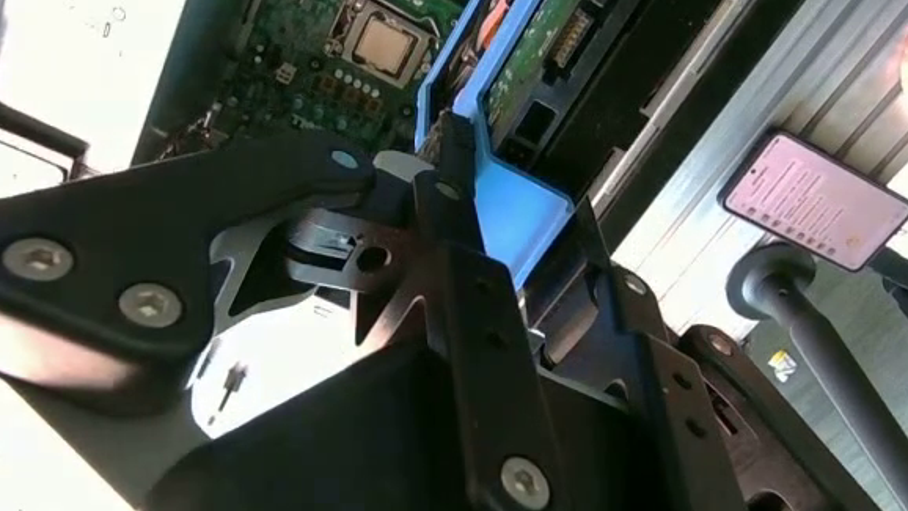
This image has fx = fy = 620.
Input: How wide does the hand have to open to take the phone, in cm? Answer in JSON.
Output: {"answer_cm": 7.7}
